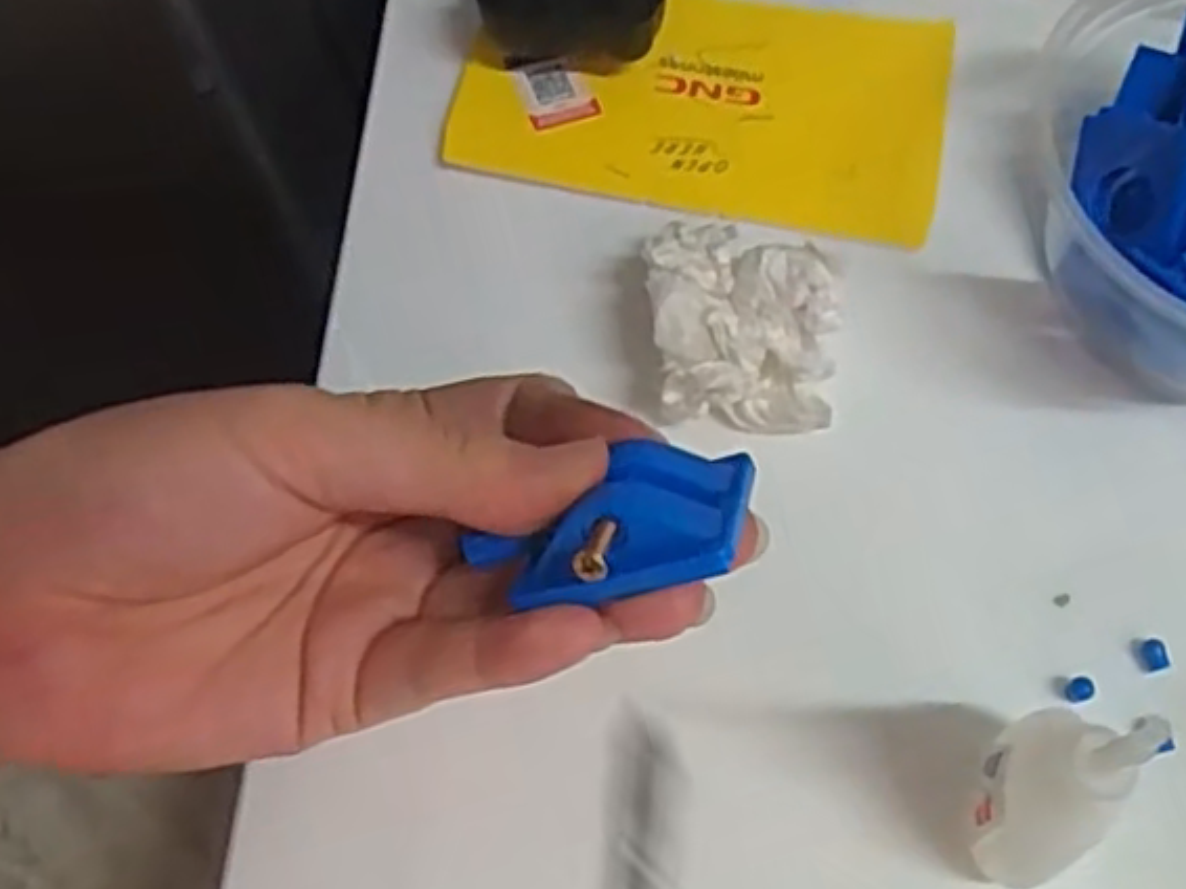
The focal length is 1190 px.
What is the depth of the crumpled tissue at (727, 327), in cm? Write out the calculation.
Edges: (735, 226), (735, 429)
True span ≈ 5.1 cm
Apparent span = 429 - 226 = 203 px
Depth = focal length × true span / apparent span = 1190 × 5.1 / 203 = 29.9 cm
